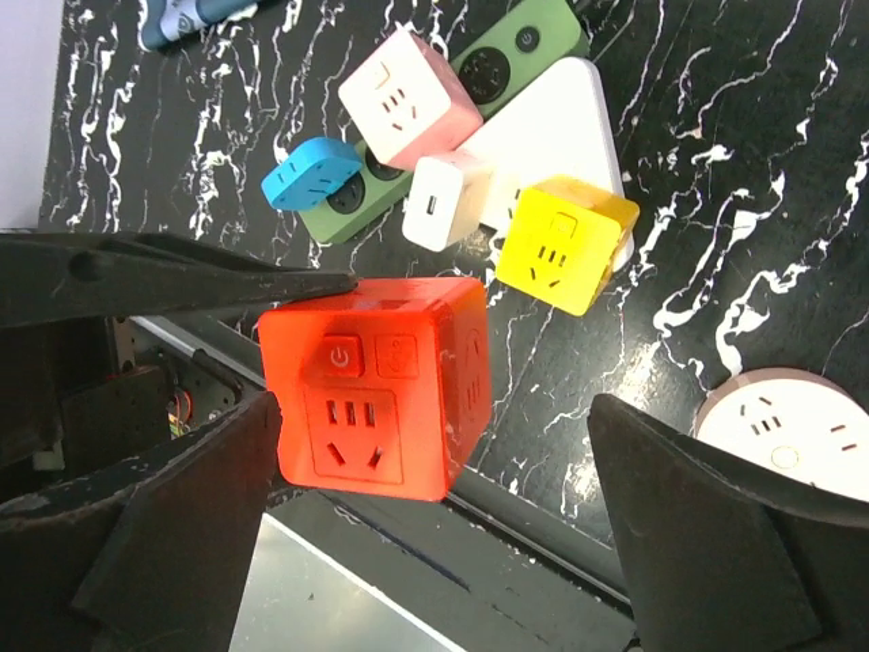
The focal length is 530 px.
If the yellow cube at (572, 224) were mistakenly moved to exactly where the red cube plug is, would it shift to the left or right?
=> Left
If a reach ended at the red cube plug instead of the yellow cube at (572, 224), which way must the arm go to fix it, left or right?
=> Right
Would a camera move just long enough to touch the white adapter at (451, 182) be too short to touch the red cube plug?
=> No
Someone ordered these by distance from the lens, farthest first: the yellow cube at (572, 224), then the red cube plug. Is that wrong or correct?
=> Correct
